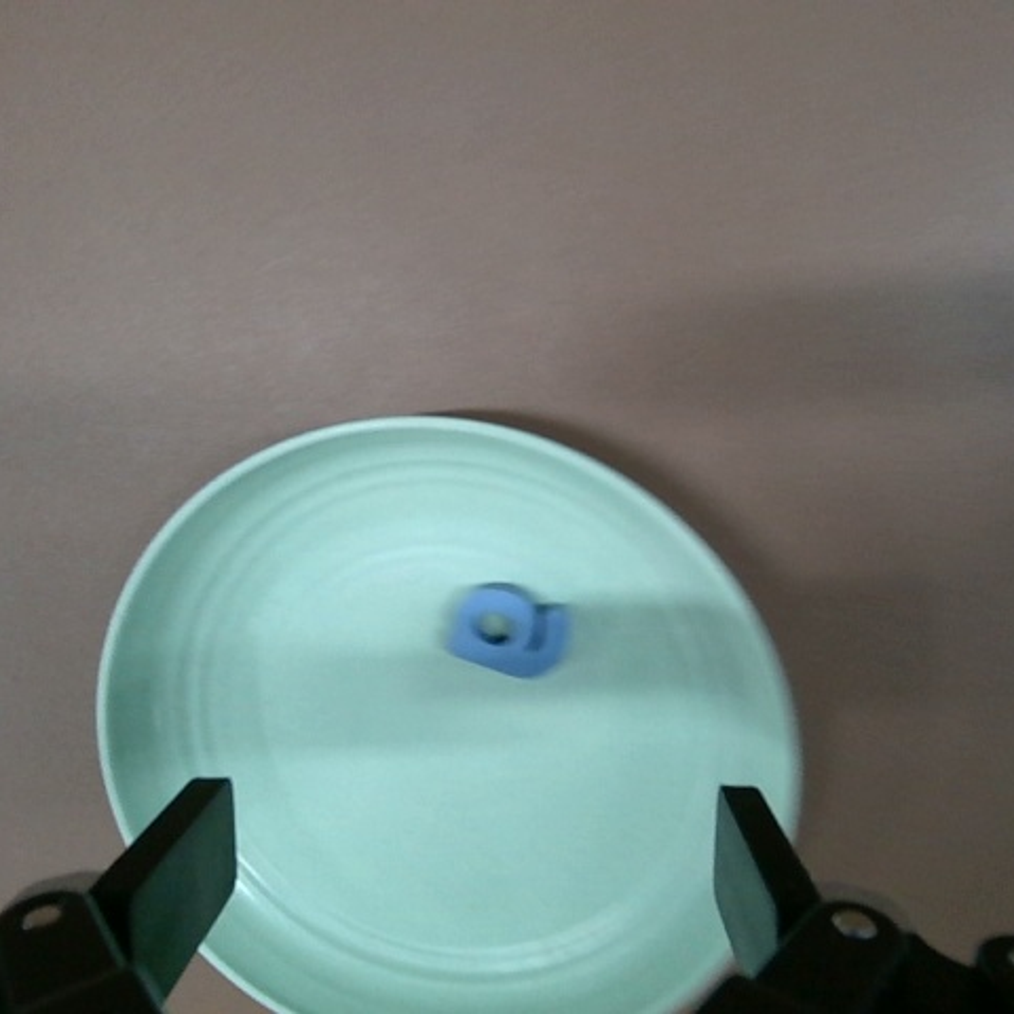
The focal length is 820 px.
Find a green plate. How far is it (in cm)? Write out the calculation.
Position in the image: (476, 839)
Edges: (98, 716), (791, 716)
Span in pixels = 791 − 98 = 693 px
Physical span ≈ 19.6 cm
Depth = focal length × physical span / span in pixels = 820 × 19.6 / 693 = 23.2 cm
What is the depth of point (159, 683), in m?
0.25
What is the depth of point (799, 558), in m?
0.23
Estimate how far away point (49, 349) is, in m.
0.24
